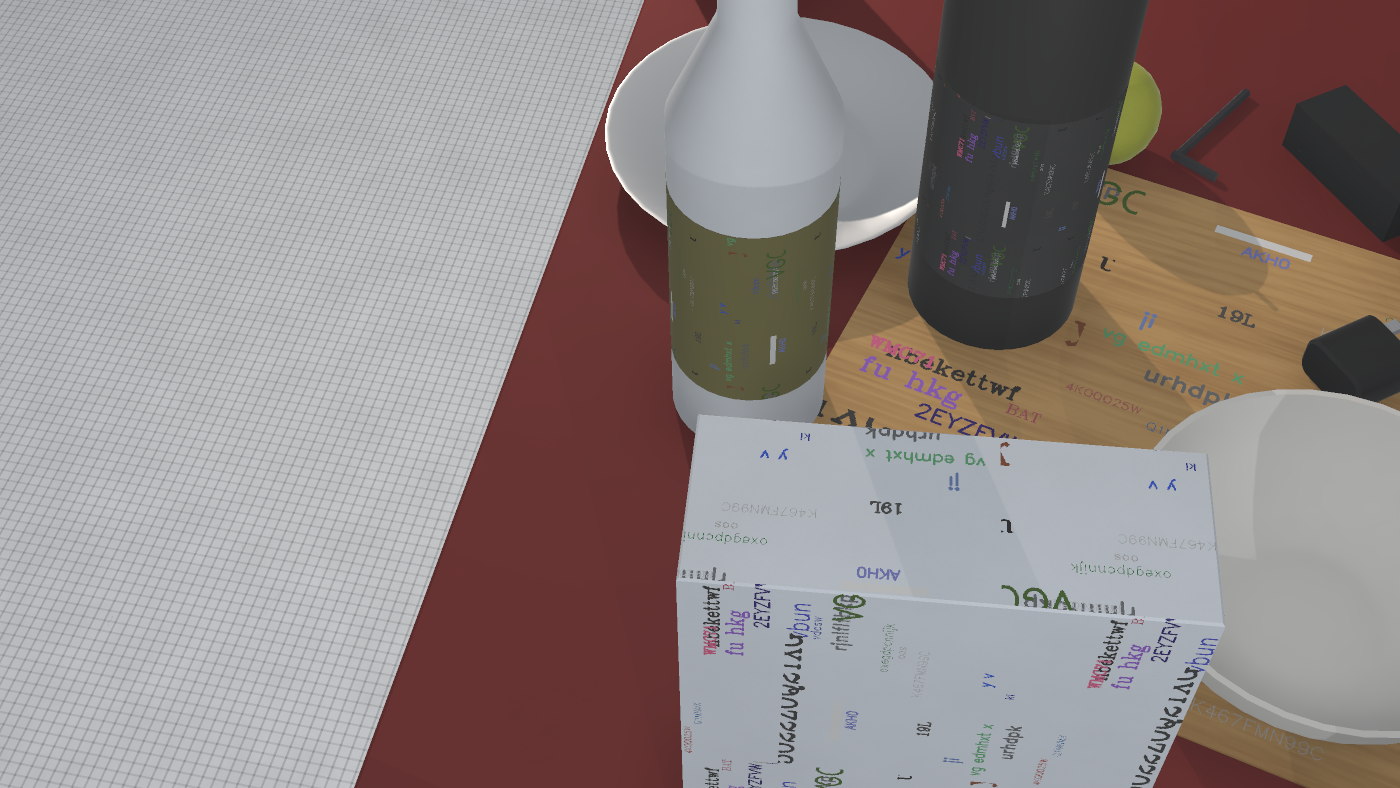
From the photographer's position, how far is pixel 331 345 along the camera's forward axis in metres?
2.015

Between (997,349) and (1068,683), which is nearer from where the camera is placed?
(1068,683)

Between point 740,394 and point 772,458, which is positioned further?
point 740,394

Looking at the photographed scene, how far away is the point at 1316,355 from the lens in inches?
33.36

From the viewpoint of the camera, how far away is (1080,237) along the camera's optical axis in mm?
828

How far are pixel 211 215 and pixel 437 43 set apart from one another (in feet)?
1.361

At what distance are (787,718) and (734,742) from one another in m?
0.028

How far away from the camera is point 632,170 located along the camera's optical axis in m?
0.933

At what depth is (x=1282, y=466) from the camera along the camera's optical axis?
0.797 metres

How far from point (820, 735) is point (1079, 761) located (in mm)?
90

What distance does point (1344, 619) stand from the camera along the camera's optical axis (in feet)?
2.524

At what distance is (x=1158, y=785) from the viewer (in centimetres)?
72.6

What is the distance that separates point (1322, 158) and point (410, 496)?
117.3cm

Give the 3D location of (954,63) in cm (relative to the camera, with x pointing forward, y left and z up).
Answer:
(75.8, -11.3, 14.7)

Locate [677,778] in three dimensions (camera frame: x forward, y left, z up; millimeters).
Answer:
(729, 10, -164)

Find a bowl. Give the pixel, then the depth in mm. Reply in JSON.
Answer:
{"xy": [1306, 559], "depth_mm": 789}

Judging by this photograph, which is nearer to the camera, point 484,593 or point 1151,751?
point 1151,751

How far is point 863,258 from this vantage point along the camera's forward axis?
3.007 feet
